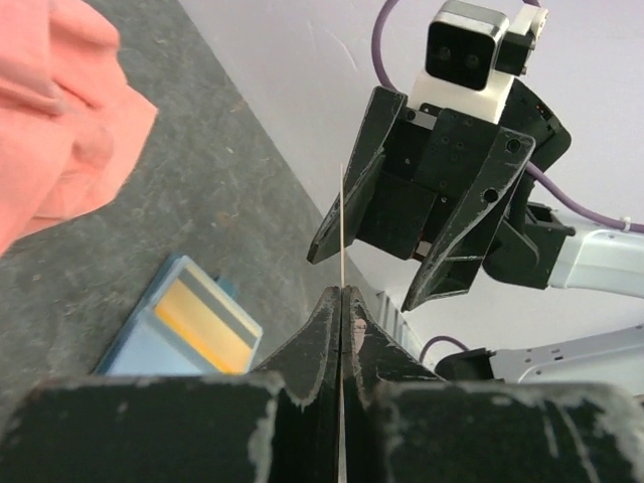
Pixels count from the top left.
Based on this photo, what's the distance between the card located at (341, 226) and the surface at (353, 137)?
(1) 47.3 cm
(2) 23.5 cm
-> 1
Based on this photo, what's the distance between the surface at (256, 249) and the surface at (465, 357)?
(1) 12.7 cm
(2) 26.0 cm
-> 2
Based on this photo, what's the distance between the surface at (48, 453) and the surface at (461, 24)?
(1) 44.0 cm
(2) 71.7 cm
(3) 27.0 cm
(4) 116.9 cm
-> 3
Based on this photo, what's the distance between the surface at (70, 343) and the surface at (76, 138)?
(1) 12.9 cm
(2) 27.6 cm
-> 1
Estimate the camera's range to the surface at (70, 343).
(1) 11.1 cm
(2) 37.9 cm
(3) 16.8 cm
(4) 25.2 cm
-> 4
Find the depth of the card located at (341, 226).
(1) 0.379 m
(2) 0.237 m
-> 2
